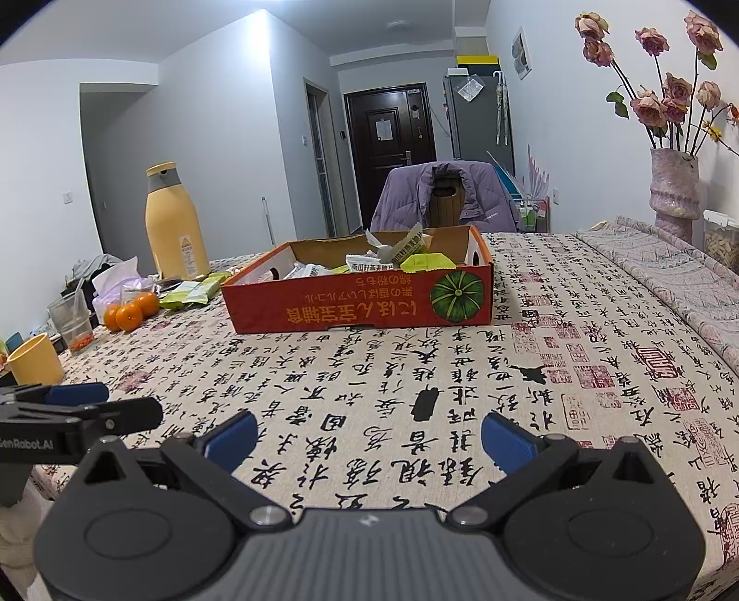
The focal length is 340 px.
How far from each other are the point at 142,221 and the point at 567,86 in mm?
4015

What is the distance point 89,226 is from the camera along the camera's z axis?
6.520 ft

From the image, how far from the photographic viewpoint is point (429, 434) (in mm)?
237

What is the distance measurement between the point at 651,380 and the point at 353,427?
26.9 centimetres

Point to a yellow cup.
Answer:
(34, 358)

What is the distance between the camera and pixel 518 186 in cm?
247.9

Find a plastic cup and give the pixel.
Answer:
(71, 319)

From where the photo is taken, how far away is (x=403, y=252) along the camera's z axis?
0.386 metres

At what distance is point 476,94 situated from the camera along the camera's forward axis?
8.004 ft

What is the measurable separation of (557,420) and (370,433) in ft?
0.464

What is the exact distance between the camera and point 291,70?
2.625 m

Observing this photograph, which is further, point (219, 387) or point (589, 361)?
point (219, 387)

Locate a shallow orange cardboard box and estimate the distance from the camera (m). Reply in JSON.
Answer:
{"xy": [359, 299], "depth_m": 0.381}

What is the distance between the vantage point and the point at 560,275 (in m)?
0.482

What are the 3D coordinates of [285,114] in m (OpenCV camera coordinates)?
(-0.778, -2.012, 2.617)

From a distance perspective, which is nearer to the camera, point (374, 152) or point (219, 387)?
point (219, 387)

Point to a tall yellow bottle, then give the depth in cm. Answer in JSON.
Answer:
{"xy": [176, 223], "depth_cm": 69.2}

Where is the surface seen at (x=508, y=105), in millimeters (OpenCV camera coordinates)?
(1240, -2061, 2409)

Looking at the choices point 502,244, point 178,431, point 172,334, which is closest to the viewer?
point 178,431

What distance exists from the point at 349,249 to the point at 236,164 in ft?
9.148

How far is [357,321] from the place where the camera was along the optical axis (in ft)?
1.303
